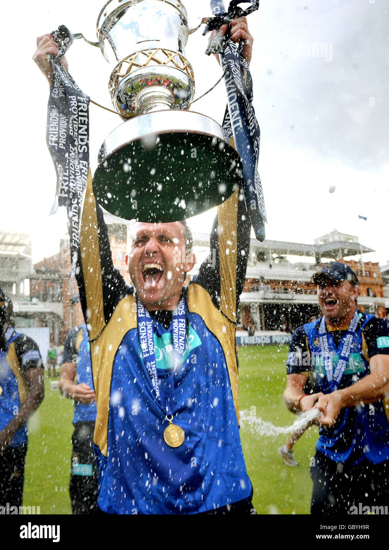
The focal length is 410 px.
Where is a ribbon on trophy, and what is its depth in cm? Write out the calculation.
Position in the image: (68, 142)
Endpoints: (61, 25), (74, 272)
Size in pixels = √((74 - 61)² + (272 - 25)²) = 247 px
True size ≈ 64.4 cm
Depth = focal length × true size / size in pixels = 410 × 64.4 / 247 = 106.9 cm
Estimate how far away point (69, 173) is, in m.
1.071
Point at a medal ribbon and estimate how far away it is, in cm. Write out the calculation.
Position in the image: (150, 348)
Endpoints: (166, 413), (183, 297)
Size in pixels = √((183 - 166)² + (413 - 297)²) = 117 px
True size ≈ 33.6 cm
Depth = focal length × true size / size in pixels = 410 × 33.6 / 117 = 117.7 cm
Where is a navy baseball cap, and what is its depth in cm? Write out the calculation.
Position in the image: (335, 273)
Endpoints: (312, 275), (354, 273)
Size in pixels = √((354 - 312)² + (275 - 273)²) = 42 px
True size ≈ 16.3 cm
Depth = focal length × true size / size in pixels = 410 × 16.3 / 42 = 159.1 cm
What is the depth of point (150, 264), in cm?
120.7
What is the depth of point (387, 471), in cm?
143.2
